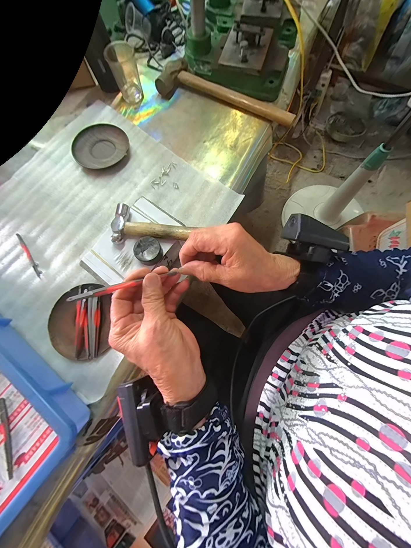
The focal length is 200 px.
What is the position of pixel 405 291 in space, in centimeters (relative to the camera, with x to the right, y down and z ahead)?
(23.4, 2.0, 23.2)

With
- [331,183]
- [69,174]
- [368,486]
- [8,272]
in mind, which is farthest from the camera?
[331,183]

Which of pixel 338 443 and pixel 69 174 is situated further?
pixel 69 174

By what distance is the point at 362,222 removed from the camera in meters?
0.589

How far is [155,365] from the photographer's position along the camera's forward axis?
175 mm

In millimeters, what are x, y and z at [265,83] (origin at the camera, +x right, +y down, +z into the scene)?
(140, -439, 457)

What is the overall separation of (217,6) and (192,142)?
44.7 centimetres

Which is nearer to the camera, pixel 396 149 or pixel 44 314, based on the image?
pixel 44 314

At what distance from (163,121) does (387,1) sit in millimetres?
1613

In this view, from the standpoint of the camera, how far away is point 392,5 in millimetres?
1039

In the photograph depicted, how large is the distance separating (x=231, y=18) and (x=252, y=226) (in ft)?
2.166

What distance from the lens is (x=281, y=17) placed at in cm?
50.1

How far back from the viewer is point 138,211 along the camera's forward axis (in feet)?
1.034

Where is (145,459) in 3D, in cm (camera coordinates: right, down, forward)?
(-5.4, 16.5, 17.6)

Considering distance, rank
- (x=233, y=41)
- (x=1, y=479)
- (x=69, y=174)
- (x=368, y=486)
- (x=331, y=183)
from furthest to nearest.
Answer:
(x=331, y=183) > (x=233, y=41) > (x=69, y=174) > (x=1, y=479) > (x=368, y=486)

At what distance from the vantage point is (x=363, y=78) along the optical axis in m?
1.001

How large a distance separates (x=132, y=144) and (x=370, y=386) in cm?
53.8

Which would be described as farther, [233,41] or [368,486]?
[233,41]

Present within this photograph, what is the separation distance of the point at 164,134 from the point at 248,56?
0.263m

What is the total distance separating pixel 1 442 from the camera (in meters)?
0.278

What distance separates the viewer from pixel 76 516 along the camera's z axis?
0.461 metres

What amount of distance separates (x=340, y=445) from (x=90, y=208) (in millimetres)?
475

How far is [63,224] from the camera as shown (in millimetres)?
376
